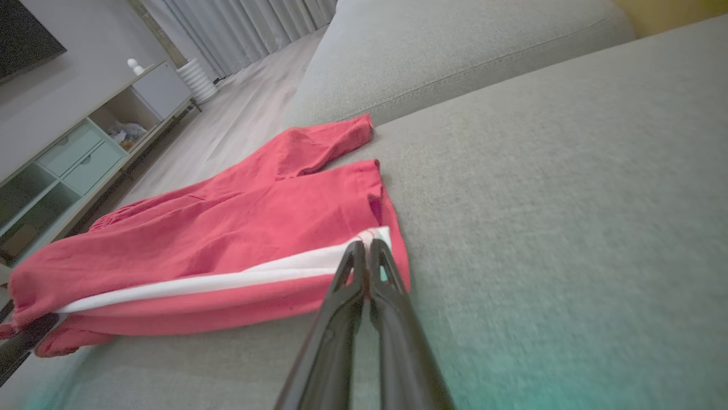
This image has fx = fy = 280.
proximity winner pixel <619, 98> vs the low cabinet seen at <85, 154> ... pixel <619, 98>
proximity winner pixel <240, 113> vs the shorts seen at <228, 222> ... the shorts seen at <228, 222>
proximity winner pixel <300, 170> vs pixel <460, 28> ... pixel <300, 170>
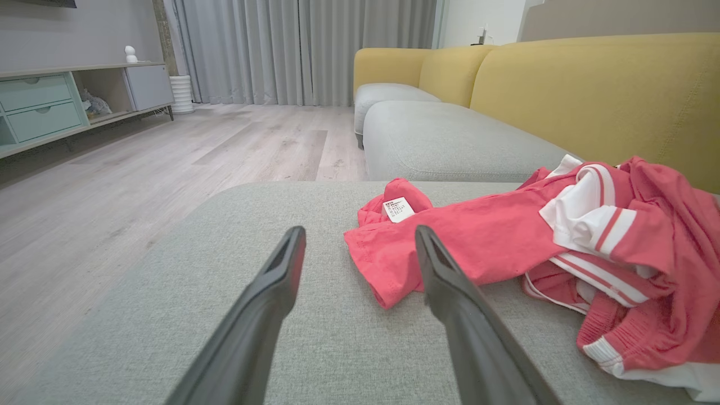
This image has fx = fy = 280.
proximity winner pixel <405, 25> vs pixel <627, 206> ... pixel <627, 206>
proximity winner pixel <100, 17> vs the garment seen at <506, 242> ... the garment seen at <506, 242>
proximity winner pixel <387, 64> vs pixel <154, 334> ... pixel <154, 334>
